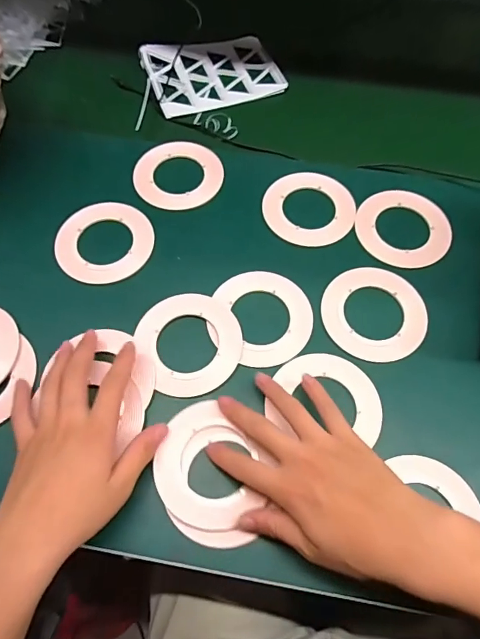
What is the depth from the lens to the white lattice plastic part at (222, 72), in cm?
60.7
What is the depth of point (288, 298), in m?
0.43
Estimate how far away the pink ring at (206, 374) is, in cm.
42.0
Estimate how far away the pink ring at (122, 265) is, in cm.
46.8
